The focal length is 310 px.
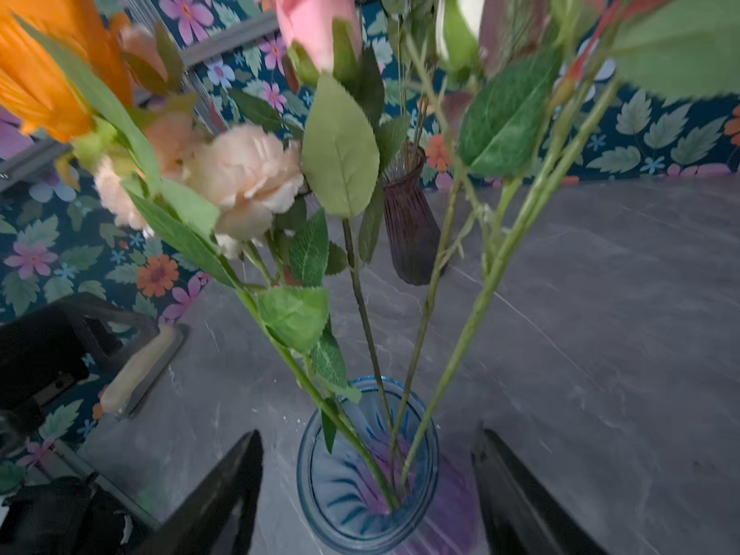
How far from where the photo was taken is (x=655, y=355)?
1.287 feet

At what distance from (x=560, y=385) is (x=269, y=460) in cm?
41.2

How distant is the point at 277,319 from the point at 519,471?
0.11 m

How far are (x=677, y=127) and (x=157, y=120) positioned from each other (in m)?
0.70

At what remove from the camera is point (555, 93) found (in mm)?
102

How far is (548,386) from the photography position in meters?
0.41

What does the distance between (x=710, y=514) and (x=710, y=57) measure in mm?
410

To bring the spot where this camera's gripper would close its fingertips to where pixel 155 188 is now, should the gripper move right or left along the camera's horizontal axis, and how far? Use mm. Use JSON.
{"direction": "left", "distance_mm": 87}

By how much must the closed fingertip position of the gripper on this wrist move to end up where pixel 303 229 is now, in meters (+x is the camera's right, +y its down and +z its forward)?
(-0.033, -0.073, 0.068)

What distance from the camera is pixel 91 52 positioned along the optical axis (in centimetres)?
11.6

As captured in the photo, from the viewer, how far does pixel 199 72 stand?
73.0cm

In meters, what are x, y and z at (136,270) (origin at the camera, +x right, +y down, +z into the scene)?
(-0.564, -0.017, 0.730)

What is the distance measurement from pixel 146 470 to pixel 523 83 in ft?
2.27

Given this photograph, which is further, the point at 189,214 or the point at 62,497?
the point at 62,497

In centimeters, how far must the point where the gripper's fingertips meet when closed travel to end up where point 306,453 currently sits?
15.0

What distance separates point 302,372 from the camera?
0.18m

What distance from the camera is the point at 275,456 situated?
45.8 cm

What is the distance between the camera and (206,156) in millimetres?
144

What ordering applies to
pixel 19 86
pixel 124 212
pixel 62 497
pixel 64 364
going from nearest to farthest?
pixel 19 86
pixel 124 212
pixel 64 364
pixel 62 497

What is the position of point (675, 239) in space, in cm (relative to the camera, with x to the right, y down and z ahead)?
(45.2, -5.2, 47.5)

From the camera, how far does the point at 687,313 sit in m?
0.41

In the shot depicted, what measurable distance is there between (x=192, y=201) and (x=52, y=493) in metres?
0.49

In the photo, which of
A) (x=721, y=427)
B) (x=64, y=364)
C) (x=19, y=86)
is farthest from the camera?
(x=721, y=427)

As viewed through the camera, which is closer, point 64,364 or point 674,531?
point 64,364

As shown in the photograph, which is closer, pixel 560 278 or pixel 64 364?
pixel 64 364

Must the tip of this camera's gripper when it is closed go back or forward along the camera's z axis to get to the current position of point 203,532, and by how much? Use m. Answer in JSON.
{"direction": "back", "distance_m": 0.031}

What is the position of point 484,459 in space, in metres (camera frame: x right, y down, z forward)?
(0.035, 0.052, 0.098)
